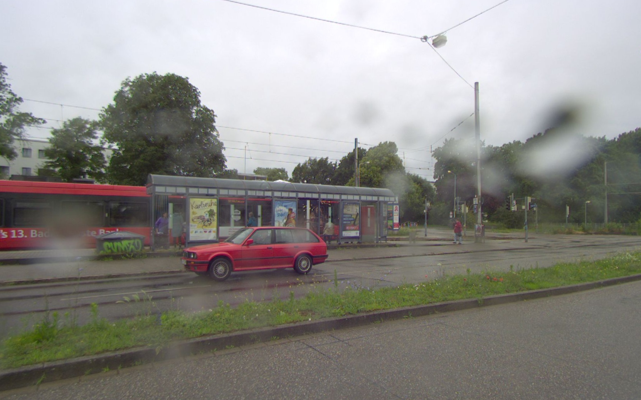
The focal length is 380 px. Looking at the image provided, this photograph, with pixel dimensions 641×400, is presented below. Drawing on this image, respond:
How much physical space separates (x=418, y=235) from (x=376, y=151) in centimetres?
4277

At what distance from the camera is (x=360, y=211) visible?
68.7ft

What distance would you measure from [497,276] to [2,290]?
1985 cm

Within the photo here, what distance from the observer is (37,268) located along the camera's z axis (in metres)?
11.0

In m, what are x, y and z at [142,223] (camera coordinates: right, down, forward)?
(-9.36, 1.20, 19.72)

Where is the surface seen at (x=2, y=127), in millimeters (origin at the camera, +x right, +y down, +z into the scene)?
(-37031, -8130, 43669)

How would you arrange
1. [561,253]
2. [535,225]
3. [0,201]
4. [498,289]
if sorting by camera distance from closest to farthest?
[498,289], [561,253], [0,201], [535,225]

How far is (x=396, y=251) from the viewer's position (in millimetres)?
17685

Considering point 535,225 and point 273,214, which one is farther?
point 535,225

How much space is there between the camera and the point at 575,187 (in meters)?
65.0

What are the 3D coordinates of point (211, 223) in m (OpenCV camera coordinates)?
(-4.70, 0.98, 16.21)

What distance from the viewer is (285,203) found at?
18191 millimetres

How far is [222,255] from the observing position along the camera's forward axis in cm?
1001

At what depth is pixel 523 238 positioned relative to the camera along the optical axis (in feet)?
95.1

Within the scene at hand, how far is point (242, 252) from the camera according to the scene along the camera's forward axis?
10.5m

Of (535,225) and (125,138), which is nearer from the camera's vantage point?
(125,138)

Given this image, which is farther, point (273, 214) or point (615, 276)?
point (273, 214)

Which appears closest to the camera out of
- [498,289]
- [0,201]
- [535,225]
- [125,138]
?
[498,289]

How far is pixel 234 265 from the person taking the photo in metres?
9.98

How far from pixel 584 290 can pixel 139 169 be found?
44.7m

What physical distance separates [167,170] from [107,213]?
25972 mm

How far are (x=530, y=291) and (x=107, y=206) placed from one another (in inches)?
744

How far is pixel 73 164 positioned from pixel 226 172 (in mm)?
20666
